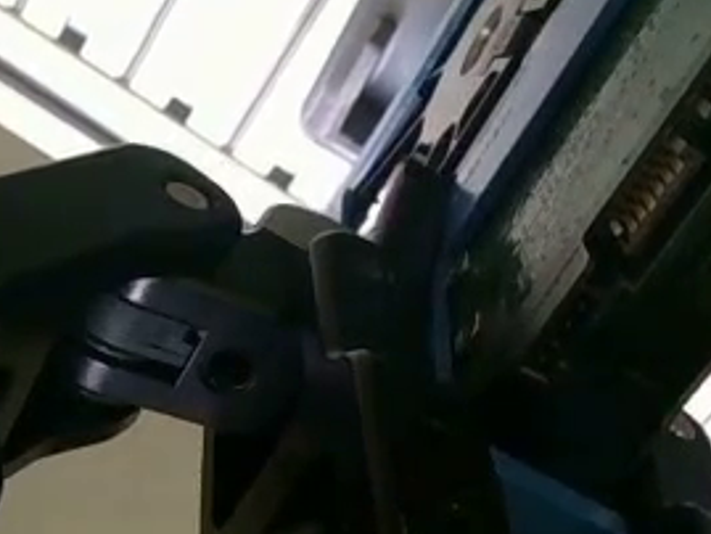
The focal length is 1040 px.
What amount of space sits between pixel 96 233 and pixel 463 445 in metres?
0.038

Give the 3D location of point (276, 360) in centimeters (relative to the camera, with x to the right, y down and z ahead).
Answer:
(-0.8, 1.0, 10.6)

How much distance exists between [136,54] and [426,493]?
0.969 feet

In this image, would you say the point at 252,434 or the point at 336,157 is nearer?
the point at 252,434

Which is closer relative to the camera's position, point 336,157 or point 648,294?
point 648,294

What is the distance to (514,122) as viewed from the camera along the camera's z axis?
0.134 meters

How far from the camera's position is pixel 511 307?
115 mm

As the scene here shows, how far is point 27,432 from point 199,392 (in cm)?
1.7

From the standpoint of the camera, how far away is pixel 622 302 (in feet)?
0.342

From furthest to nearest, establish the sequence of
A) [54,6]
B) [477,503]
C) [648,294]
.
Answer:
[54,6] > [648,294] > [477,503]

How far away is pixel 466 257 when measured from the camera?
5.20 inches

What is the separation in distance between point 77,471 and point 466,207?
137.3 cm

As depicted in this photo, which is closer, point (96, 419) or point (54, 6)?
point (96, 419)

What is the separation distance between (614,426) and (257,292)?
0.133 ft

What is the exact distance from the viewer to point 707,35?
0.102 metres

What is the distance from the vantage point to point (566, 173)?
0.118 meters

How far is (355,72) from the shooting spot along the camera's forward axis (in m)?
0.335

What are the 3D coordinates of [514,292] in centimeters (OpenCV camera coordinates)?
(1.8, 0.3, 11.6)

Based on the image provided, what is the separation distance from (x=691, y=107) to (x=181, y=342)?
0.180 ft

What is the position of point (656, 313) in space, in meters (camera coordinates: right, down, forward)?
(0.031, 0.005, 0.105)

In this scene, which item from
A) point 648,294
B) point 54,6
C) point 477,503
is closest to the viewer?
point 477,503

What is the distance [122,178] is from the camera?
0.344ft

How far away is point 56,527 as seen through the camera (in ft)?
4.790
